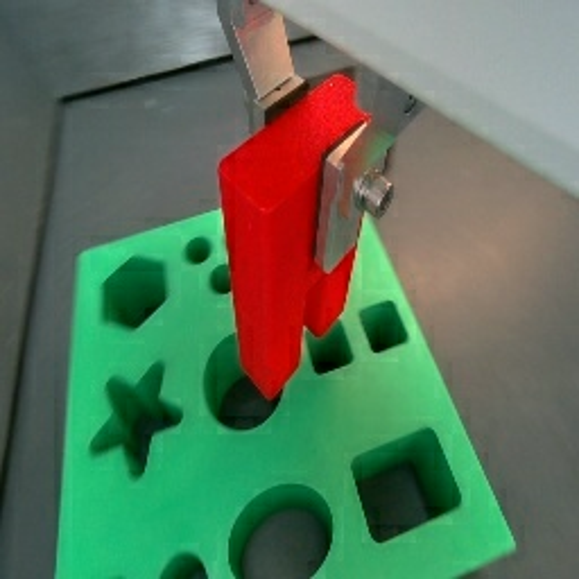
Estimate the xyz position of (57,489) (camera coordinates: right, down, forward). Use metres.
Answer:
(-0.158, 0.104, 0.245)

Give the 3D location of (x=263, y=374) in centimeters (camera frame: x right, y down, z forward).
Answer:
(-0.9, 2.9, 16.5)

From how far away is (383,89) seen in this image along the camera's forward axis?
9.7 cm

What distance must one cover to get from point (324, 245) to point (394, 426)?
119 millimetres

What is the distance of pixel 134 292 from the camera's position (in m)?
0.290

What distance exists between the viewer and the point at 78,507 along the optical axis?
0.193 metres

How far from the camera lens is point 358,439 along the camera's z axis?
20.3 cm

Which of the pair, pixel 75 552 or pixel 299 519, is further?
pixel 299 519

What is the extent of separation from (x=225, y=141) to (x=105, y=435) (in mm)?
281

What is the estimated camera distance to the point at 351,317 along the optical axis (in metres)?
0.240

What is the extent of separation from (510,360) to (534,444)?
49 mm

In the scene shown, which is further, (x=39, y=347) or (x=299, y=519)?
(x=39, y=347)

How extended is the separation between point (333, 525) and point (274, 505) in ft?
0.150

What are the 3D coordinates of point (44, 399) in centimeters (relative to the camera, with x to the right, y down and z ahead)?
(-18.8, 6.3, 27.6)

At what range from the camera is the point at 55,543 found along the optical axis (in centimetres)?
23.0

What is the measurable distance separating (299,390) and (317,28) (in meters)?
0.166

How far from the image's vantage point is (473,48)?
0.059 m

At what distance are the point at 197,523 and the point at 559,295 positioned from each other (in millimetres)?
314

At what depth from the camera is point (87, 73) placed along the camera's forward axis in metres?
0.494

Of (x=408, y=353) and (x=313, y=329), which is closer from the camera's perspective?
(x=313, y=329)

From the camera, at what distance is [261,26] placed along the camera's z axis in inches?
4.51

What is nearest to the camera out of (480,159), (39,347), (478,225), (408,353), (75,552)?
(75,552)

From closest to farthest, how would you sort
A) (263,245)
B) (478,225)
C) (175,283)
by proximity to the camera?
(263,245) < (175,283) < (478,225)
